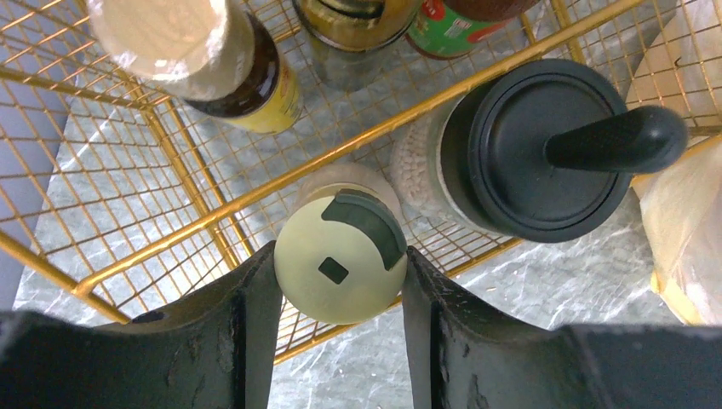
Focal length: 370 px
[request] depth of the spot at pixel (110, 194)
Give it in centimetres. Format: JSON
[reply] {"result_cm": 26.3}
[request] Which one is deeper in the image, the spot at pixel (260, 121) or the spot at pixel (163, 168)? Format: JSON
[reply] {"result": "spot at pixel (163, 168)"}
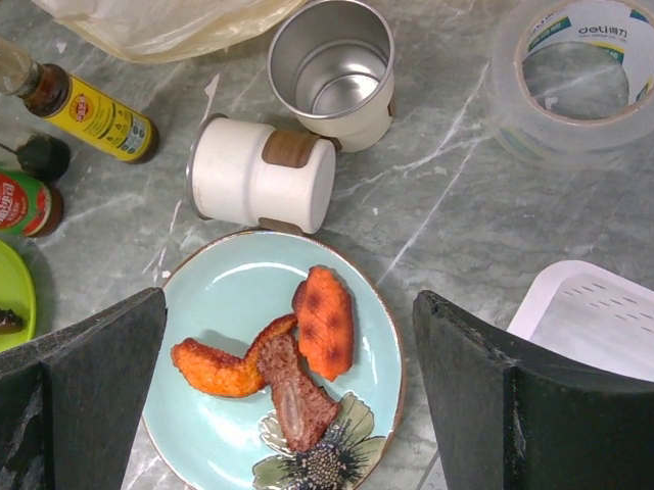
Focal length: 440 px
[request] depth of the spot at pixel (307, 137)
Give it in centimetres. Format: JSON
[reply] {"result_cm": 28.9}
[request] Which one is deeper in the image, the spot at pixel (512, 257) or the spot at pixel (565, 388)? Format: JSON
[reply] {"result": "spot at pixel (512, 257)"}
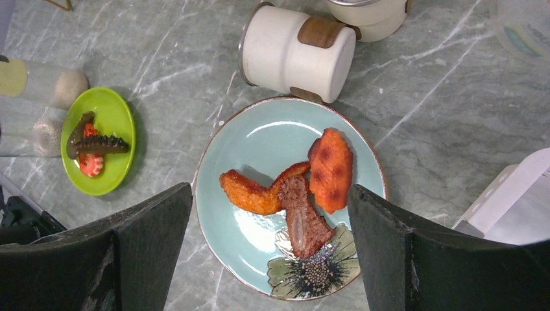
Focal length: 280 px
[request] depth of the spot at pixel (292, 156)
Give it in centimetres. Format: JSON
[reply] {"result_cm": 28.6}
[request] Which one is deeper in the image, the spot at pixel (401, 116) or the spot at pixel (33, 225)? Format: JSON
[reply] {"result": "spot at pixel (33, 225)"}
